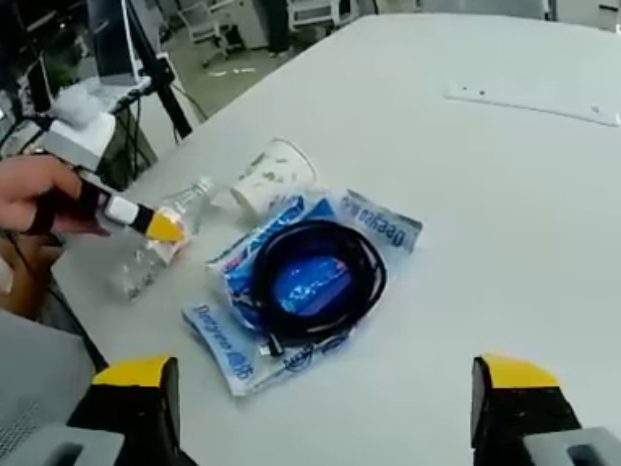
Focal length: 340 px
Operator: Would the paper cup make it through a 3.2in-wide passage? Answer yes or no.
Robot: yes
Operator: How long is it, the paper cup in inches?
Robot: 3.5
